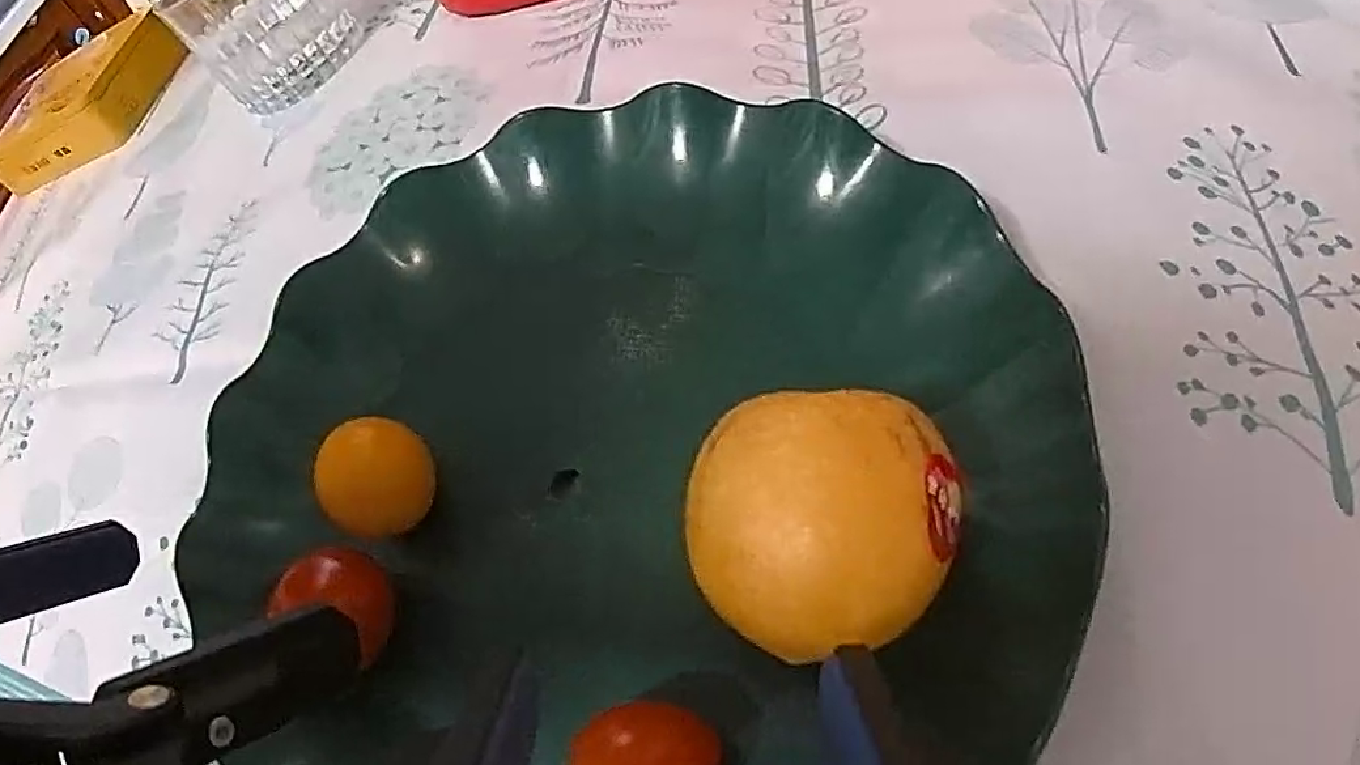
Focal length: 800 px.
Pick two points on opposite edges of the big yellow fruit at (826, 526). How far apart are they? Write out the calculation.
Real size ≈ 5.1 cm
Edge pixels: (686, 532), (960, 522)
Size in pixels = √((960 - 686)² + (532 - 522)²) = 274 px
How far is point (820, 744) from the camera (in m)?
0.158
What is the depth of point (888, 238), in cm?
19.4
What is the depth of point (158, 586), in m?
0.236
